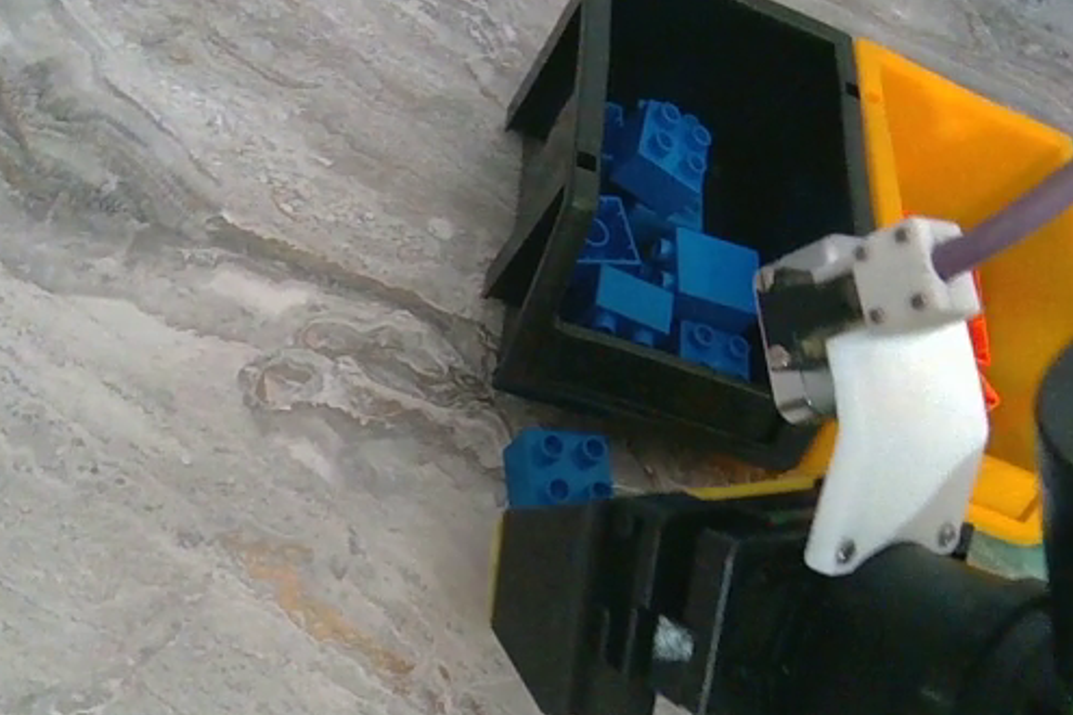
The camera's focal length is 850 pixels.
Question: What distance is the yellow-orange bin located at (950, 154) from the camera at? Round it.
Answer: about 38 centimetres

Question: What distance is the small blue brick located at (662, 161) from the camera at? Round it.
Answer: about 33 centimetres

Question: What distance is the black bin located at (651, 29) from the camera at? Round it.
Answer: about 35 centimetres

